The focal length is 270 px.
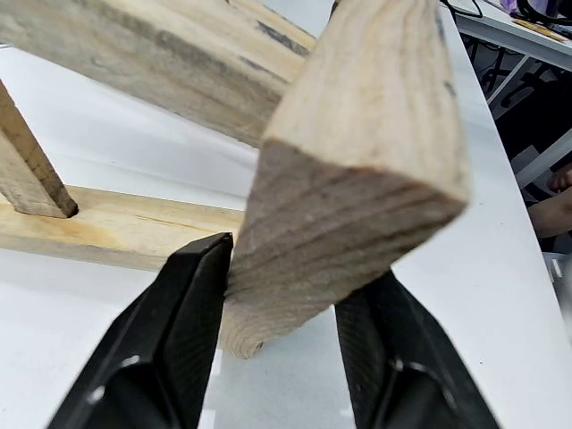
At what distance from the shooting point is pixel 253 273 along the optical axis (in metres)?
0.070

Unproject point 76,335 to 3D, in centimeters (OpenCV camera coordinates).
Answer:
(-10.3, 5.2, 13.2)

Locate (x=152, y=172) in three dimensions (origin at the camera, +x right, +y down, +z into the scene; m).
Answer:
(-0.099, -0.042, 0.200)

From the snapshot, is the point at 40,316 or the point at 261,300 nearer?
the point at 261,300

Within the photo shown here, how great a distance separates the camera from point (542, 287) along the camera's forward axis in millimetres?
212

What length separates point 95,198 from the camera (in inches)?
5.45

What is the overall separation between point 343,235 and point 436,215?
16 mm

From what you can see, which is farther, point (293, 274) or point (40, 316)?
point (40, 316)

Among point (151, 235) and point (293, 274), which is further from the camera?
point (151, 235)

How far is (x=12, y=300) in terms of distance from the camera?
0.132 meters

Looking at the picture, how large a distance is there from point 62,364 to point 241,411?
0.285 ft

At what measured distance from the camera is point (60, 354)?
0.128m

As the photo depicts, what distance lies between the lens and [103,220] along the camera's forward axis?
0.134m

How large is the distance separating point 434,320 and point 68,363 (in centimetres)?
15.7

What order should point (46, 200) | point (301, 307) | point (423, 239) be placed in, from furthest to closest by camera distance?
point (46, 200)
point (301, 307)
point (423, 239)

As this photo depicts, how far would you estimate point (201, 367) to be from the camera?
6.9cm

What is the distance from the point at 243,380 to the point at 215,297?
78mm

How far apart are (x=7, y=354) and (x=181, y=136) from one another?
180 mm

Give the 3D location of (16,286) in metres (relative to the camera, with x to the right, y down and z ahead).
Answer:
(-0.136, 0.029, 0.135)

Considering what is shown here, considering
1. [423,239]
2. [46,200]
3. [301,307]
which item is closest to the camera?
[423,239]

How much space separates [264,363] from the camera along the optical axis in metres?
0.139

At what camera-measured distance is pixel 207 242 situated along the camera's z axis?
79mm

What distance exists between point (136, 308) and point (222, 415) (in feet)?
0.305
